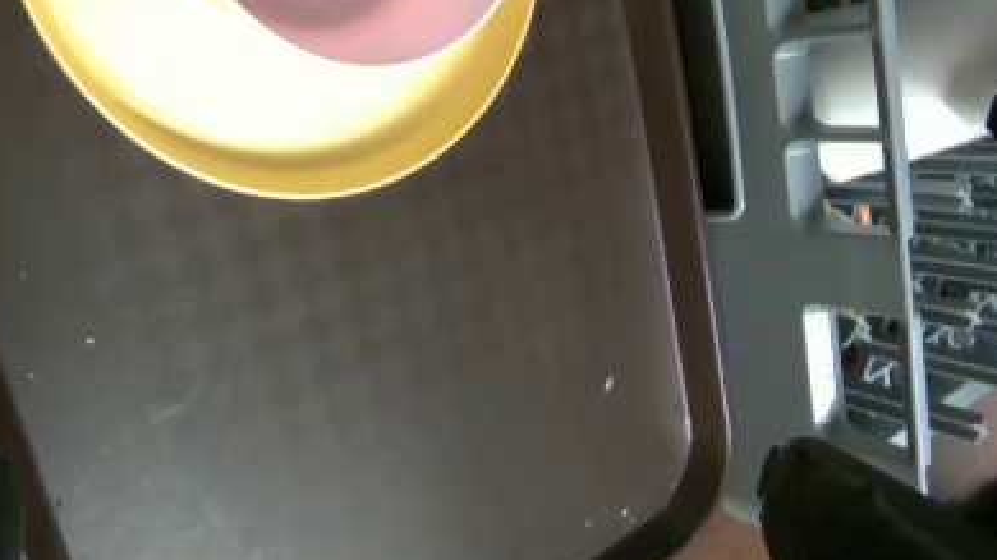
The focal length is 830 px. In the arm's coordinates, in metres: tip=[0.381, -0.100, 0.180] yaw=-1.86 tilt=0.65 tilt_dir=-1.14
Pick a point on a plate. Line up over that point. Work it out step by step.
Plate: at (287, 124)
Where the gripper would land: (81, 272)
Offset right in the picture ≈ 0.066 m
Offset up in the picture ≈ 0.048 m
Picture right, in the arm's axes = (cos(yaw), sin(yaw)) = (cos(-1.86), sin(-1.86)) = (-0.285, -0.958)
Picture up, in the arm's axes = (-sin(yaw), cos(yaw)) = (0.958, -0.285)
Move = offset right × picture right + offset up × picture up = 0.066 × (-0.285, -0.958) + 0.048 × (0.958, -0.285) = (0.027, -0.077) m
Target = tip + move = (0.381, -0.100) + (0.027, -0.077) = (0.408, -0.177) m
Distance to move = √(0.027² + (-0.077)²) = 0.082 m
Lined up to begin with (within 0.02 m)? 0.082 ≥ 0.02, so no
